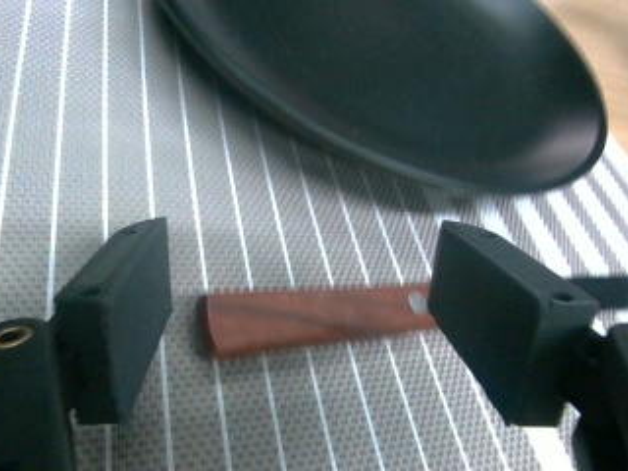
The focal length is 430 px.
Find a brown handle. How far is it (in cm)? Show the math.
Position in the image: (258, 322)
Edge pixels: (316, 291), (320, 342)
Span in the image = sqrt((320 - 316)^2 + (342 - 291)^2) = 51 px
Actual span ≈ 1.3 cm
Distance from the camera = focal length * actual span / span in the image = 430 * 1.3 / 51 = 11.0 cm
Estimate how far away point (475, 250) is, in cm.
8.4
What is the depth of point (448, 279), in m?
0.092
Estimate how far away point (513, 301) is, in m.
0.073
